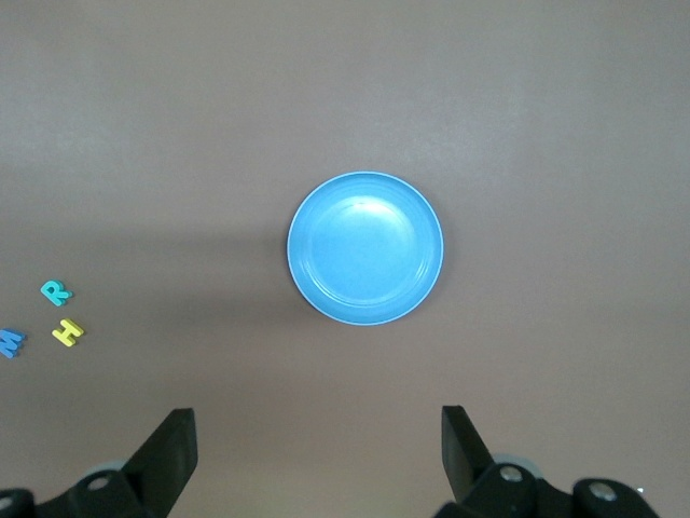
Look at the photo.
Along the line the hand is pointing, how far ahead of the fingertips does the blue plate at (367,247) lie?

39 centimeters.

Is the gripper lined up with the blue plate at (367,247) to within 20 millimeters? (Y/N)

N.

